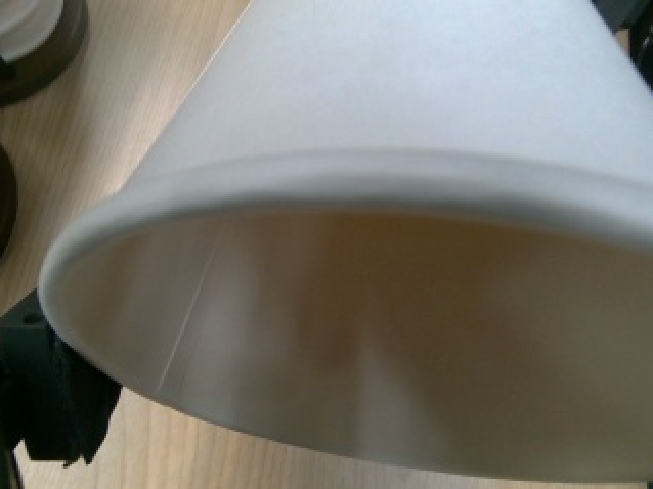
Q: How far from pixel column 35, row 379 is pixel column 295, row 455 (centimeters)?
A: around 14.7 centimeters
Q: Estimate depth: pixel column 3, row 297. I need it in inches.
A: around 6.8 inches
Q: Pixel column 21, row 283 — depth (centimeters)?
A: around 17.7 centimeters
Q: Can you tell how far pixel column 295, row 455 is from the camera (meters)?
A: around 0.188 meters
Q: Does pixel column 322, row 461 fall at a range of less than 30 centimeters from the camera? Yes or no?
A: yes
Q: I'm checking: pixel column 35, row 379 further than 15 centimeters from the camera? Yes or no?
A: no
